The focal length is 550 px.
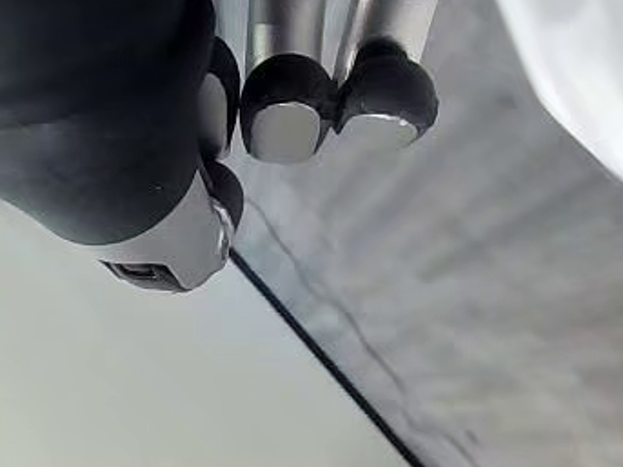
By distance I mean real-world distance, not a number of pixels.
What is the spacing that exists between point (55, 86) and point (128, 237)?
0.030 meters

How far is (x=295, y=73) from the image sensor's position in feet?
0.380

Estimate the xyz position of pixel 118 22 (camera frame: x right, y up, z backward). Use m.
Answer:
(-0.022, 0.024, -0.059)

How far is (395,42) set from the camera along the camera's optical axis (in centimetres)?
12.7

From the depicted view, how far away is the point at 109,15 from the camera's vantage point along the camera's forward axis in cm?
5.8

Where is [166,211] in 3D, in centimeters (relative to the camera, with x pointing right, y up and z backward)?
(-2.3, 0.3, -8.4)

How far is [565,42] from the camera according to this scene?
0.542 ft

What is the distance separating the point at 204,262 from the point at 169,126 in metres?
0.039

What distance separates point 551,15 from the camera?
0.160 metres

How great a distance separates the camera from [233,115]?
12.2 cm

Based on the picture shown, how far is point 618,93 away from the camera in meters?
0.169

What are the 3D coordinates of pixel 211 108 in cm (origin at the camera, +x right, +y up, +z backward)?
(-1.9, 2.4, -10.1)

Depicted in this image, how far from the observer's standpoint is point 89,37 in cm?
5.8

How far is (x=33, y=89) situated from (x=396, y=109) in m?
0.080

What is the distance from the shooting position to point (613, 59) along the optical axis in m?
0.162
